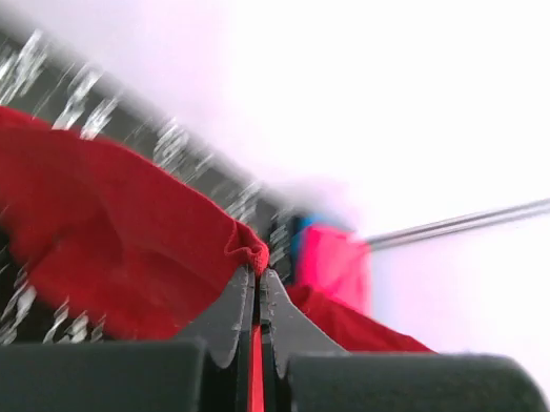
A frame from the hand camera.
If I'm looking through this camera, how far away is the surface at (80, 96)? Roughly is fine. The surface at (80, 96) sits about 58 cm away.
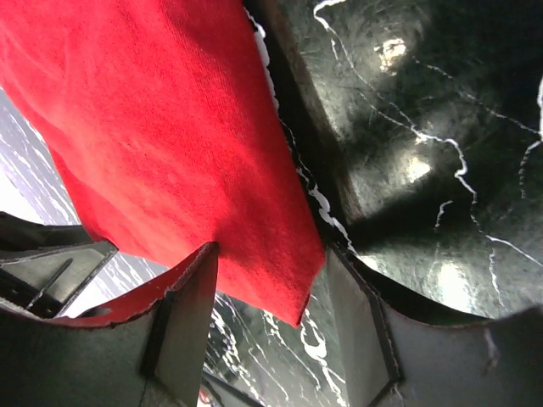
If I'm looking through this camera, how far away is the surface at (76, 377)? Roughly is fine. The surface at (76, 377) sits about 5 cm away.
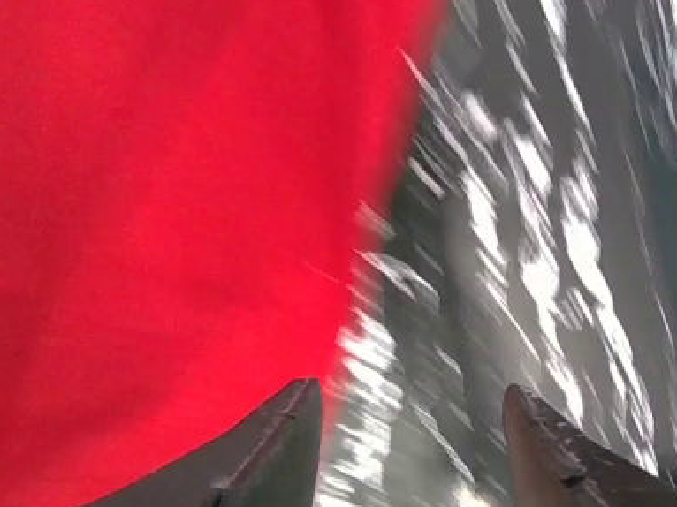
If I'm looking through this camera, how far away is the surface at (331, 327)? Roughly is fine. The surface at (331, 327) sits about 38 cm away.
